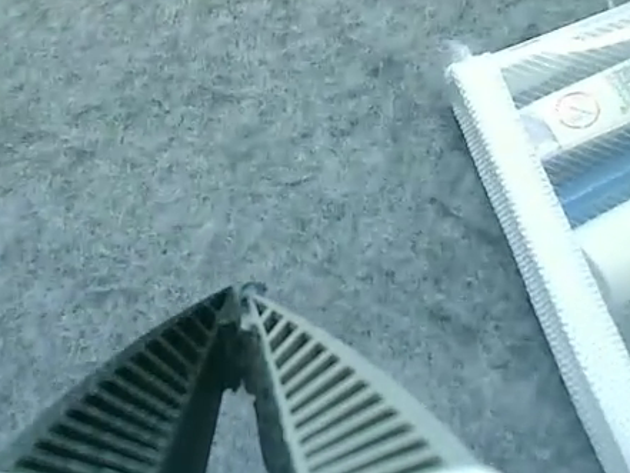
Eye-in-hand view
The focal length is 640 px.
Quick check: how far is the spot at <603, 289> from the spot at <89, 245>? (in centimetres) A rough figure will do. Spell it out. fifteen centimetres
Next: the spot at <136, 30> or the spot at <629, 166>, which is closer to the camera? the spot at <629, 166>
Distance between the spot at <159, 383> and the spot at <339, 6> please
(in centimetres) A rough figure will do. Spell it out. fourteen centimetres
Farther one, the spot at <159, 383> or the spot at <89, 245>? the spot at <89, 245>
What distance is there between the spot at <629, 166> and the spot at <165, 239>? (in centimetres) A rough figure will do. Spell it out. thirteen centimetres
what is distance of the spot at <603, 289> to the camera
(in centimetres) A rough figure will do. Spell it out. sixteen centimetres
